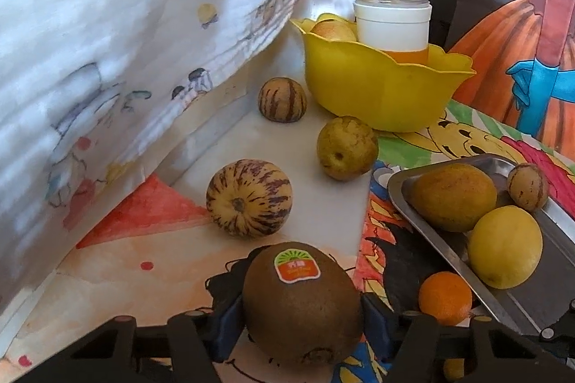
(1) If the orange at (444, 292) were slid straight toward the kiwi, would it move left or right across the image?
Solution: Left
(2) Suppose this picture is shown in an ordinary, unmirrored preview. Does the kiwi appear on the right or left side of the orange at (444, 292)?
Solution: Left
